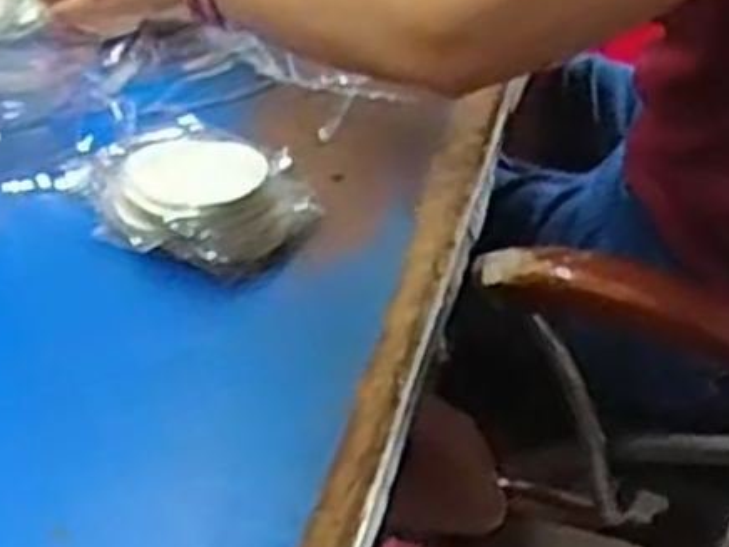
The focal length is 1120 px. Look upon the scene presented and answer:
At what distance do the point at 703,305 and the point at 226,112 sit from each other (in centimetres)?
35.7

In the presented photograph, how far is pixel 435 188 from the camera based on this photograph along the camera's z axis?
75.3cm

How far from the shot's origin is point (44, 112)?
2.626ft

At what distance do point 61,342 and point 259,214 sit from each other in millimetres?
135

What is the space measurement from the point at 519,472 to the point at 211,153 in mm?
467

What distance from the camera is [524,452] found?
99.0cm

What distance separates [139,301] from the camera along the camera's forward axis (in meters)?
0.669

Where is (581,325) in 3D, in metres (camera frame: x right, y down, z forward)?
(0.166, 0.040, 0.848)

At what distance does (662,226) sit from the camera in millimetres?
857

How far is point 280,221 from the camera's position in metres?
0.701

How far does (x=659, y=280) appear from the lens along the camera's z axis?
702mm

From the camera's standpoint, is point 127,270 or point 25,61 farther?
point 25,61

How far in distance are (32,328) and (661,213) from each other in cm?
46.8

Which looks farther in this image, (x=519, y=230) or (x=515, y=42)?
(x=519, y=230)

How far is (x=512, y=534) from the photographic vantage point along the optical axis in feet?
4.200

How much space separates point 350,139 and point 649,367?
0.284 metres

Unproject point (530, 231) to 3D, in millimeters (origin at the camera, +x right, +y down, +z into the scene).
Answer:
(129, -33, 862)

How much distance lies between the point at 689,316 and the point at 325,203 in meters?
0.246

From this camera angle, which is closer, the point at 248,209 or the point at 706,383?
the point at 248,209

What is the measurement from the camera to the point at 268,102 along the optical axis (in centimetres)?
83.2

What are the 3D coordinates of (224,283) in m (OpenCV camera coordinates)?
(-0.083, 0.006, 0.683)
